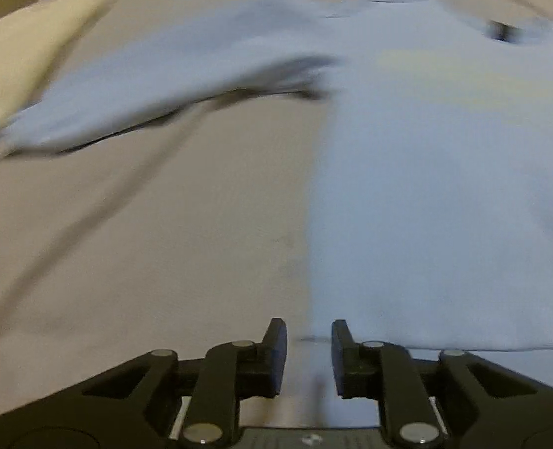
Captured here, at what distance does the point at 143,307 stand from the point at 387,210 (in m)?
0.178

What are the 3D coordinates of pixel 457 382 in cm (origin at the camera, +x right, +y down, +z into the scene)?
(4.2, 3.8, 7.5)

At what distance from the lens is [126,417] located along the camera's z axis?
0.063 metres

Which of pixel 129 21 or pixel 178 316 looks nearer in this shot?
pixel 178 316

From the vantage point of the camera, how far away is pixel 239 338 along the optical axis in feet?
0.722

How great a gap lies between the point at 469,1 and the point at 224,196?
1.543 feet

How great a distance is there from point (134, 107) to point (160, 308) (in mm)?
201

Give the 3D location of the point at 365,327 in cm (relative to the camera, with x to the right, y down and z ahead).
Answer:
(5.2, 6.1, 20.9)

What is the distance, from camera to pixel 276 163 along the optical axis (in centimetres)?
29.1

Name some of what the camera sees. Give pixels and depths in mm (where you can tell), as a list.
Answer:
- folded cream cloth (7, 71)
- pale blue long-sleeved sweatshirt (492, 200): 242 mm
- beige bedcover (111, 239): 261 mm

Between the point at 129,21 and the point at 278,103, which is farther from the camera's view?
the point at 129,21

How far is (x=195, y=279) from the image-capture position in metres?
0.242

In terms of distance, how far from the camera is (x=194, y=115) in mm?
323

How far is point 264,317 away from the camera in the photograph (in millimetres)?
226

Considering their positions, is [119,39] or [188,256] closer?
[188,256]

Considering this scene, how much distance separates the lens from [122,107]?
330 millimetres

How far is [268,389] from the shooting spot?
9.7 centimetres

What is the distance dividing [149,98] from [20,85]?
23.2 cm
